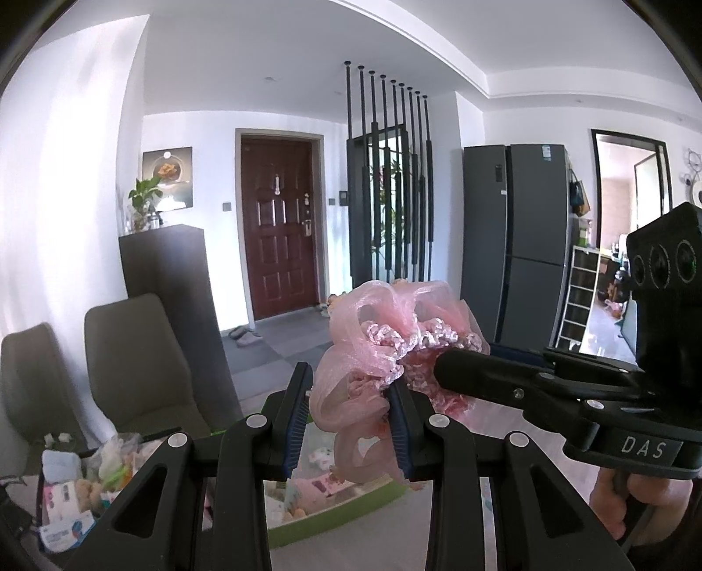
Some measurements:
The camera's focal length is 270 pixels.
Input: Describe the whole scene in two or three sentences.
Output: Black gripper jaws hold a ruffled, sheer pink scrunchie above containers filled with assorted items. Behind them is a home interior with a dark red-brown front door, grey chairs, a dark cabinet topped with a plant, and a tall dark refrigerator. A hand is visible at the right edge, near a black device marked DAS.
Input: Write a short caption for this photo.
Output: Gripper at work in a home entryway
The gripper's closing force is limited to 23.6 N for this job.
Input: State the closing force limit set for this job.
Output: The closing force limit is 23.6 N.
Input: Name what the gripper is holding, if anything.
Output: A frilly pink scrunchie
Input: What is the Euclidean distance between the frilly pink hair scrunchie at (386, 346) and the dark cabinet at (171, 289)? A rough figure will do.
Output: Best guess: 4 feet.
